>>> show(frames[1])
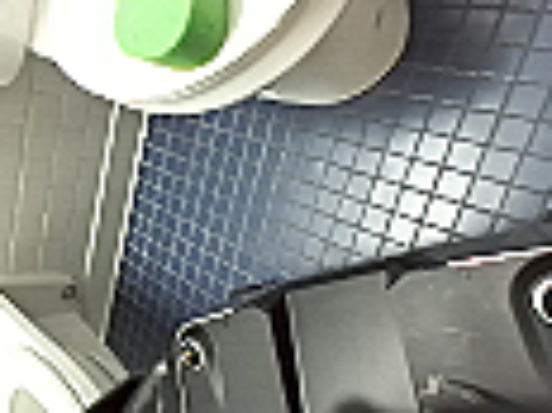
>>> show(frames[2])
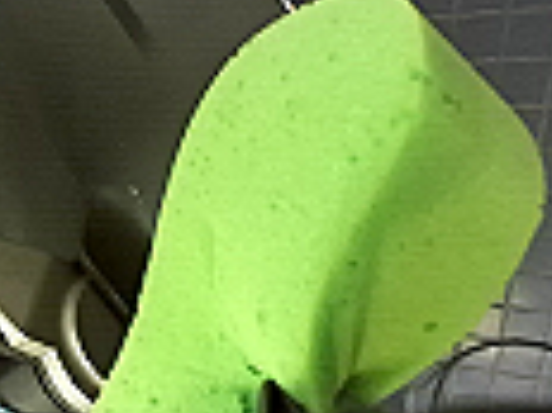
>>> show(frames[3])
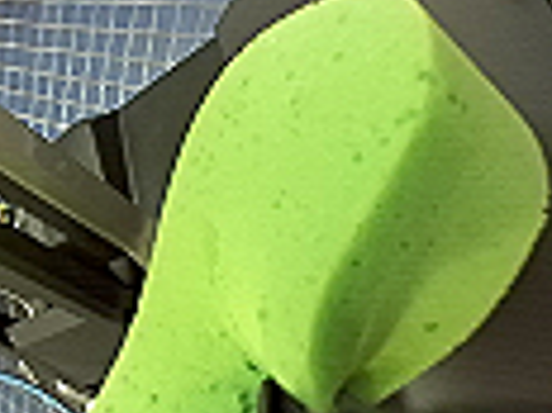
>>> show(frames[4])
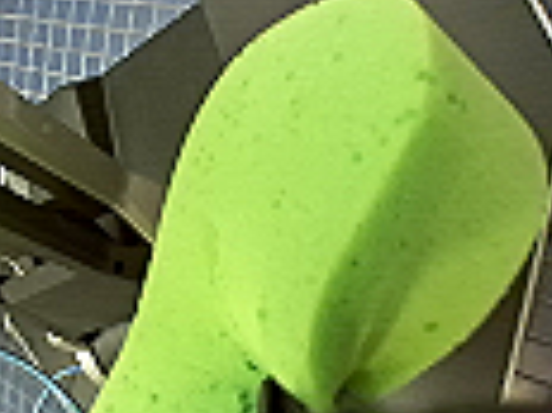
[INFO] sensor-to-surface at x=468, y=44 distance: 31.0 cm.
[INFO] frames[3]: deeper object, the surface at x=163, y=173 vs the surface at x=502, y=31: The surface at x=163, y=173.
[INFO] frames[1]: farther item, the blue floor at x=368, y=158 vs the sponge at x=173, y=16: The blue floor.
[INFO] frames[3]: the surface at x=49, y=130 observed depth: 87.6 cm.
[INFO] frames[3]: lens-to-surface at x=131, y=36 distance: 77.4 cm.
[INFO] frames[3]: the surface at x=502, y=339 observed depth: 29.8 cm.
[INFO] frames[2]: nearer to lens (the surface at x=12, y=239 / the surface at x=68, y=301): The surface at x=68, y=301.
